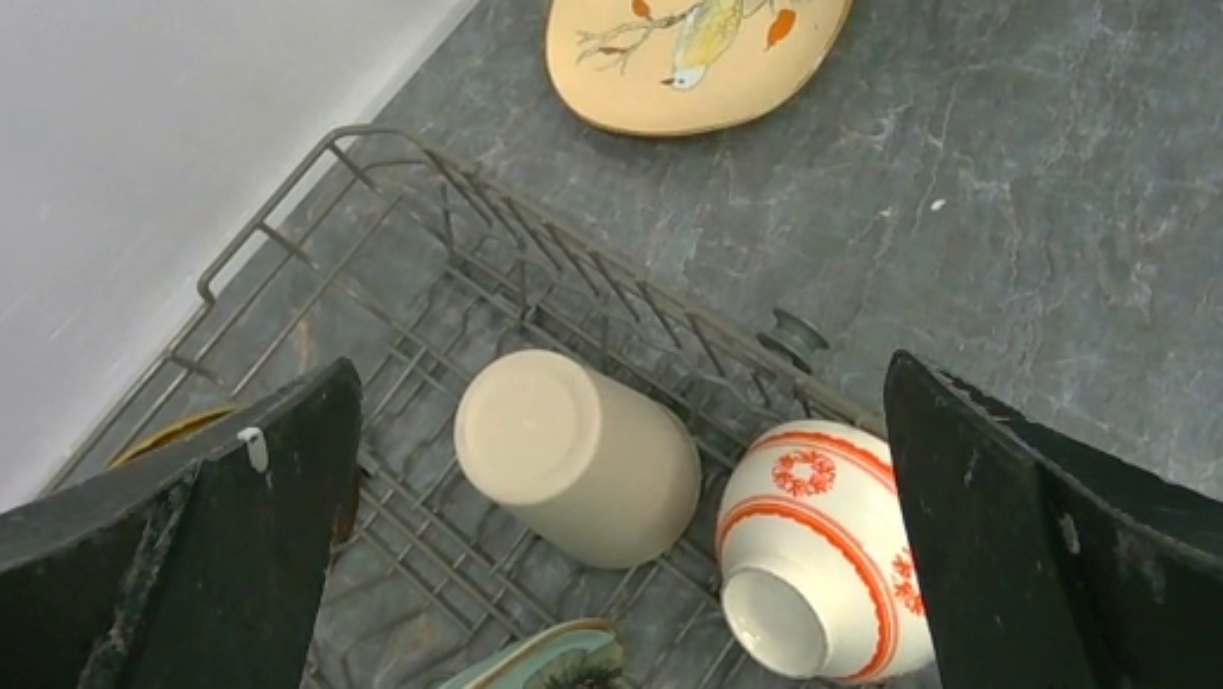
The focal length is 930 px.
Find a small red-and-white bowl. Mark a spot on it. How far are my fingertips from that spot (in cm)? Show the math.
Where the fingertips would meet: pixel (620, 381), depth ≈ 14.9 cm
Small red-and-white bowl: pixel (820, 580), depth ≈ 34.2 cm
Ahead = object depth - fingertip depth = 34.2 - 14.9 = 19.3 cm
Right of the fingertips ≈ 7.2 cm
Down from the fingertips ≈ 9.8 cm
Straight-line distance = sqrt(ahead^2 + right^2 + down^2) = sqrt(19.3^2 + 7.2^2 + 9.8^2) = 22.8 cm
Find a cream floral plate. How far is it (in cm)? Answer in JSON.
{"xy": [668, 41], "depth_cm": 58.4}
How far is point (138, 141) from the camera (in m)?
0.55
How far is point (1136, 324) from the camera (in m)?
0.45
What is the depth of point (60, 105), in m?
0.50
